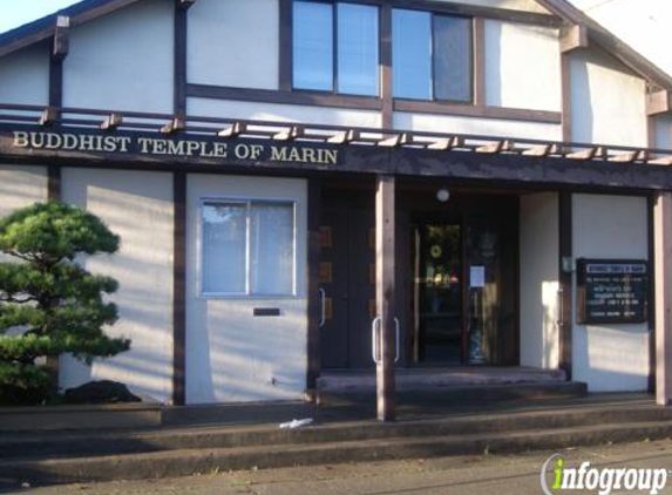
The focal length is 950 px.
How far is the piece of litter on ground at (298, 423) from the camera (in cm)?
990.6
